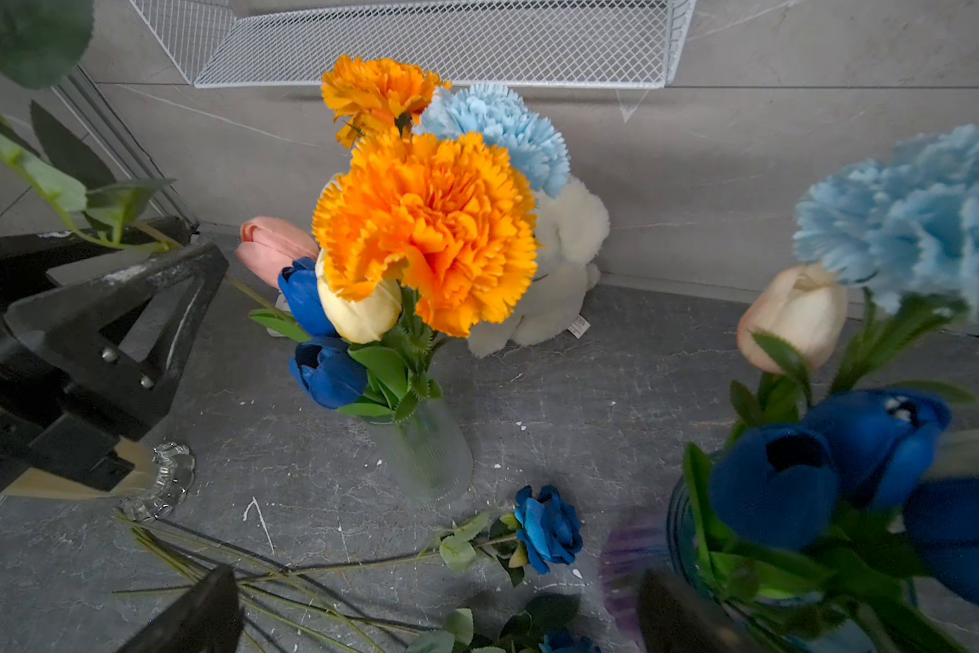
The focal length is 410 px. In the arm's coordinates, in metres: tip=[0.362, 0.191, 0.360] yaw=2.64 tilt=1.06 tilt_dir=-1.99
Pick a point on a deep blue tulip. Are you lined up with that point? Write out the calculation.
Deep blue tulip: at (882, 428)
Where the gripper would land if it went straight down: (498, 629)
Offset right in the picture ≈ 0.133 m
Offset up in the picture ≈ 0.042 m
Picture right, in the arm's axes = (cos(yaw), sin(yaw)) = (cos(2.64), sin(2.64)) = (-0.877, 0.481)
Picture up, in the arm's axes = (-sin(yaw), cos(yaw)) = (-0.481, -0.877)
Move = offset right · picture right + offset up · picture up = 0.133 · (-0.877, 0.481) + 0.042 · (-0.481, -0.877) = (-0.137, 0.027) m
Goal = tip + move = (0.362, 0.191) + (-0.137, 0.027) = (0.225, 0.218) m
Distance to move = √((-0.137)² + 0.027²) = 0.140 m
Lined up (within 0.02 m)? 0.140 ≥ 0.02, so no
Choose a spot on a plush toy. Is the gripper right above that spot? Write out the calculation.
Plush toy: at (571, 218)
Where the gripper would land if it went straight down: (498, 629)
Offset right in the picture ≈ 0.088 m
Offset up in the picture ≈ 0.281 m
Picture right, in the arm's axes = (cos(yaw), sin(yaw)) = (cos(2.64), sin(2.64)) = (-0.877, 0.481)
Picture up, in the arm's axes = (-sin(yaw), cos(yaw)) = (-0.481, -0.877)
Move = offset right · picture right + offset up · picture up = 0.088 · (-0.877, 0.481) + 0.281 · (-0.481, -0.877) = (-0.212, -0.204) m
Goal = tip + move = (0.362, 0.191) + (-0.212, -0.204) = (0.150, -0.013) m
Distance to move = √((-0.212)² + (-0.204)²) = 0.294 m
Lined up (within 0.02 m)? 0.294 ≥ 0.02, so no
